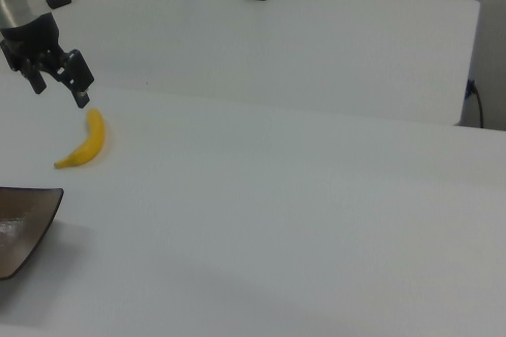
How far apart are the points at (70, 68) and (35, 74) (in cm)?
12.6
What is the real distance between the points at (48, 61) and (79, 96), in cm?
7.2
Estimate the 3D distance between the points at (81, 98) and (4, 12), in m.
0.182
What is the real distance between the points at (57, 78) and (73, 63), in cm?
4.4
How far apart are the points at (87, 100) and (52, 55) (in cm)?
9.6
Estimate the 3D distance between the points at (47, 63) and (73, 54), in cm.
4.9
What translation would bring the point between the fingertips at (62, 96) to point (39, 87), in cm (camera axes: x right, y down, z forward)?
-3.9, -1.6, 1.6
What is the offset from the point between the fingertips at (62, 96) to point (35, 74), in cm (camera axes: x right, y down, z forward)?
-4.2, -3.4, 0.1
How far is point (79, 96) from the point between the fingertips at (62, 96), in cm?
5.6
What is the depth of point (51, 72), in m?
0.913
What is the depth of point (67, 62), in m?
0.876
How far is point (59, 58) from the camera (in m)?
0.896
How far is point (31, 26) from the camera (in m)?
0.852
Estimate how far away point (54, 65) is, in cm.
90.6
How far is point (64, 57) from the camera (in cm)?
88.6
